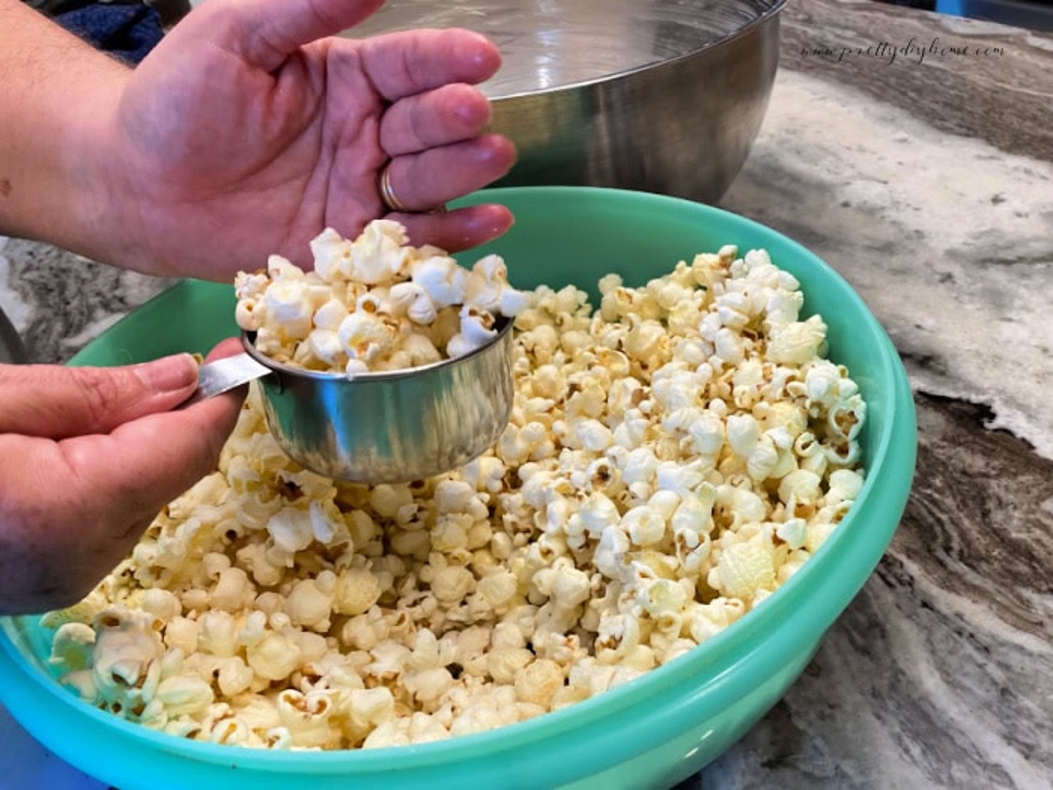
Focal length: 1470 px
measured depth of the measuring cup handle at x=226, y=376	0.430m
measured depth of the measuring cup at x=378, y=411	0.436m
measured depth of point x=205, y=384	0.429m
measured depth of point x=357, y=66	0.507m
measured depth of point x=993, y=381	0.543m
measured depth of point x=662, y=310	0.551m
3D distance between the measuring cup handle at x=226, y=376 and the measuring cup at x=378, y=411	0.046m
